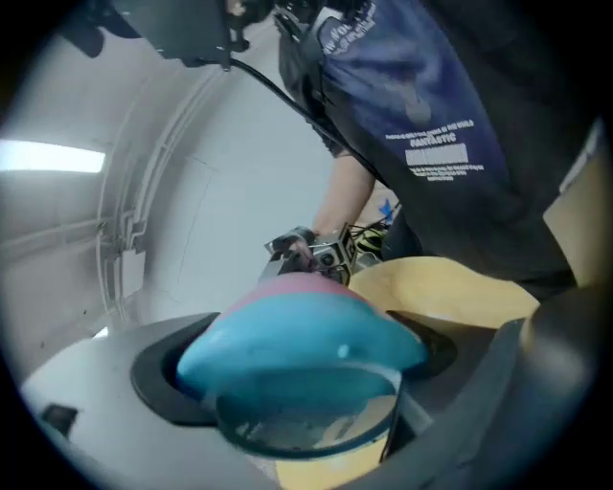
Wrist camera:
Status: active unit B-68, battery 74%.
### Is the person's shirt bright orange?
No, the shirt is dark with a blue printed design on it.

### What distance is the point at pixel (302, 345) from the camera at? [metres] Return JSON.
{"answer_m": 0.045}

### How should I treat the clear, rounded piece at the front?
Hold it gently by its rim so the clear surface doesn't get smudged or scratched.

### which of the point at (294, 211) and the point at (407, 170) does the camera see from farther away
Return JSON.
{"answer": "point at (294, 211)"}

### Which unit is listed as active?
The active unit is B-68.

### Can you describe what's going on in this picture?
A fisheye view shows a person in a dark printed T-shirt reaching toward a gripper-like device. A blue and pink object sits in the foreground near a clear, rounded piece, with a yellow surface behind. Pale walls, pipes and a bright ceiling light fill the left side.

